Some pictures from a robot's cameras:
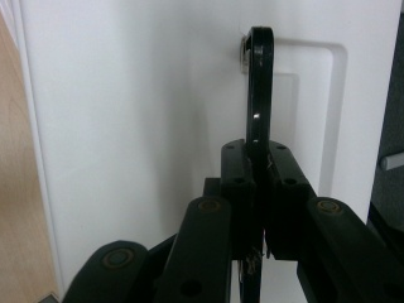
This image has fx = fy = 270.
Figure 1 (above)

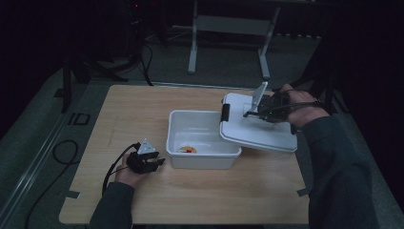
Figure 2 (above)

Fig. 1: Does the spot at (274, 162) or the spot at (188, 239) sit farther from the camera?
spot at (274, 162)
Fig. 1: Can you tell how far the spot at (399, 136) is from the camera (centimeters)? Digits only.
129.2
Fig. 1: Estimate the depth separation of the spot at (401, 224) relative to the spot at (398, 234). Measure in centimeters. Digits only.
28.1
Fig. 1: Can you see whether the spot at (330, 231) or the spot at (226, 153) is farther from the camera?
spot at (226, 153)
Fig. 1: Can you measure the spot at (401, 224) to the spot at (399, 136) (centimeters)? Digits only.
51.2
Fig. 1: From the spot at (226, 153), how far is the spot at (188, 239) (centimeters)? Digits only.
4.3
